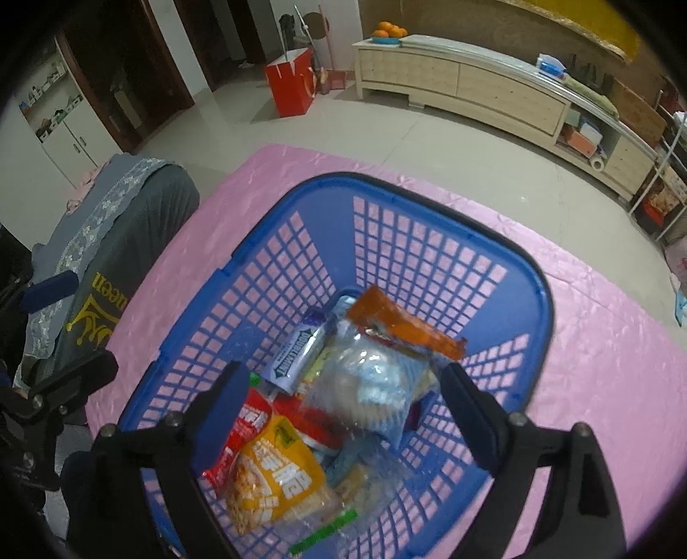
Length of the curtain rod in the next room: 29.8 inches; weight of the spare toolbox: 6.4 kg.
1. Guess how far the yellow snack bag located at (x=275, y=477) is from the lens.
13.6 cm
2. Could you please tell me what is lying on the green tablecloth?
The table covering is actually pink, and a plastic basket of packets is on it.
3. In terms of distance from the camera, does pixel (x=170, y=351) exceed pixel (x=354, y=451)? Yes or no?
No
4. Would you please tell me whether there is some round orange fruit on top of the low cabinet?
Yes, there is.
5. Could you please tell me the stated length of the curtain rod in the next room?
29.8 inches.
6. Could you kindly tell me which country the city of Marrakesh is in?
Marrakesh is in Morocco.
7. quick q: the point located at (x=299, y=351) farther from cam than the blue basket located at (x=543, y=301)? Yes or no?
Yes
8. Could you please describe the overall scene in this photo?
A blue plastic basket holding assorted packets sits on a pink-covered table, with dark gripper parts visible in the foreground. Behind it is a room with a pale tiled floor, a long low cabinet and a red bag-like container near a doorway.
